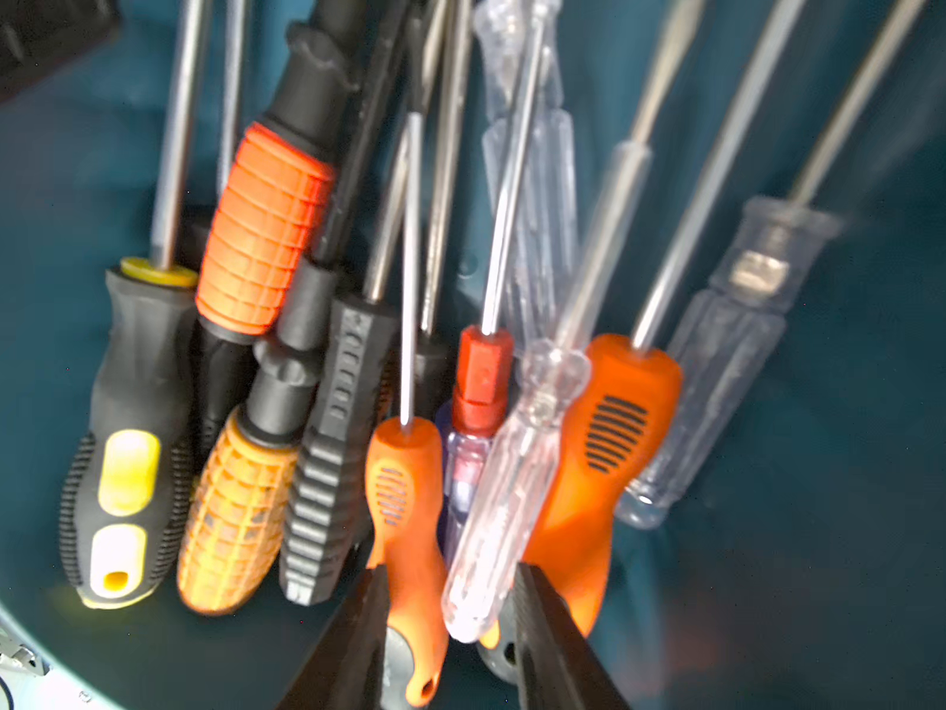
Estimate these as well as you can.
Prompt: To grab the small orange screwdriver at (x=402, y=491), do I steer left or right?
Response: Should be left.

